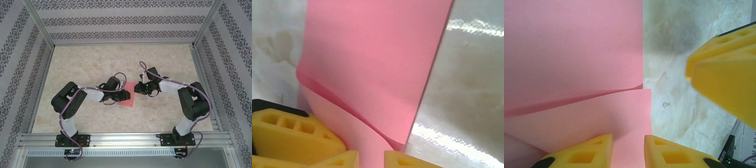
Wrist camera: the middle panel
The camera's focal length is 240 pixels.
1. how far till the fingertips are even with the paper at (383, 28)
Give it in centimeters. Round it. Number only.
5
